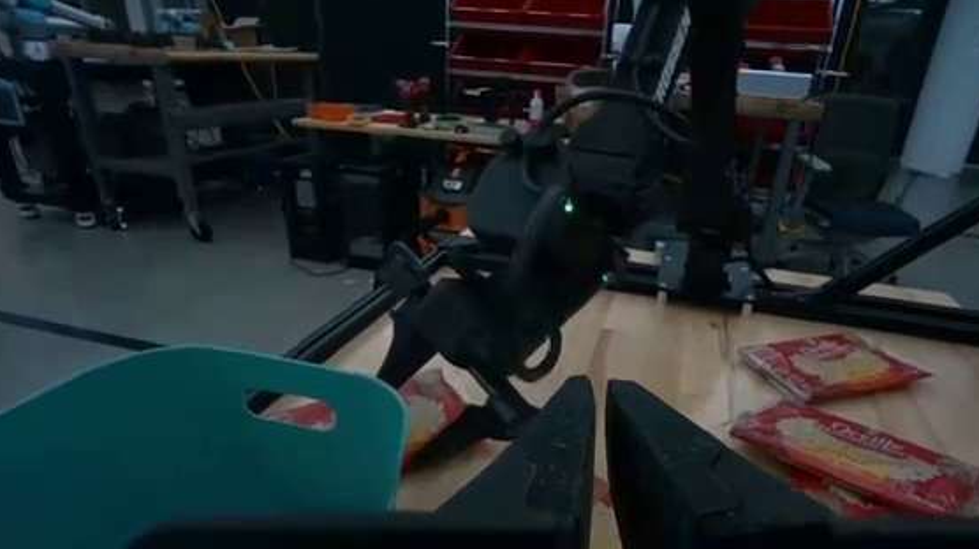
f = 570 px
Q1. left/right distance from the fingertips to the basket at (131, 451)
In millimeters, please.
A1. left by 253 mm

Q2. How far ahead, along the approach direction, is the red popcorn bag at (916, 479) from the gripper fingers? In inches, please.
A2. 9.9 in

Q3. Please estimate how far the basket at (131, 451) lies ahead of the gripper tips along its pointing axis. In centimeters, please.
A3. 17.7 cm

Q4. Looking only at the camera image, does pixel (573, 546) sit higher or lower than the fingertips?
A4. lower

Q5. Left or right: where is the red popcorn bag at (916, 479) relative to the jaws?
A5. right

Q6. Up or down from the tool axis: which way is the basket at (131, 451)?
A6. down

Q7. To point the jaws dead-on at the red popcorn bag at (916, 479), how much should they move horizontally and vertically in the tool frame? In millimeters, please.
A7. right by 255 mm / down by 206 mm

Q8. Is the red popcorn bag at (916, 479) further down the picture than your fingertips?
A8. yes

